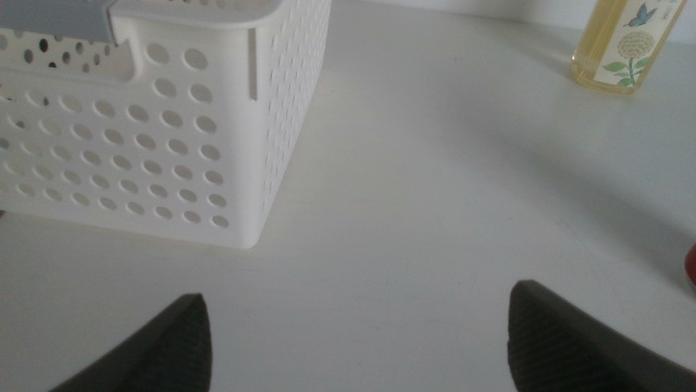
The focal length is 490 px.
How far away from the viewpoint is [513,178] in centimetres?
34.2

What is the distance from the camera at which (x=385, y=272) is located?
0.873 feet

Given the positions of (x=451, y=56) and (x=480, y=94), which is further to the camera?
(x=451, y=56)

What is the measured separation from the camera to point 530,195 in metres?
0.33

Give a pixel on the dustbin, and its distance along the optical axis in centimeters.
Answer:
(186,142), 22.7 centimeters

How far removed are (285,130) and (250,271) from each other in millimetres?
85

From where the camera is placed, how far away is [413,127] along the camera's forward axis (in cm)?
38.0

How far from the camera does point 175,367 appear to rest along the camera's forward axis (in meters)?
0.10

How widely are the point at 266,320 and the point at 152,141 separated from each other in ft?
0.33

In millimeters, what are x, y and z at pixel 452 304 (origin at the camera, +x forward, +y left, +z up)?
(255, -51, -55)

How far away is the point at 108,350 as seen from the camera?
0.712 feet

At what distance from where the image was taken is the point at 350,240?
11.08 inches

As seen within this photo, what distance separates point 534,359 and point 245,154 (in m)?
0.16

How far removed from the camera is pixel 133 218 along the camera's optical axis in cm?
26.9

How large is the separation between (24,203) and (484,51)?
0.42m

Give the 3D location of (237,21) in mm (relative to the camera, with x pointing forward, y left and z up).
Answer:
(182, 43, 65)

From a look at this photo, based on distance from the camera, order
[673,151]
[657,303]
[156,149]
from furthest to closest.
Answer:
[673,151] → [657,303] → [156,149]

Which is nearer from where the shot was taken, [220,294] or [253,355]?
[253,355]
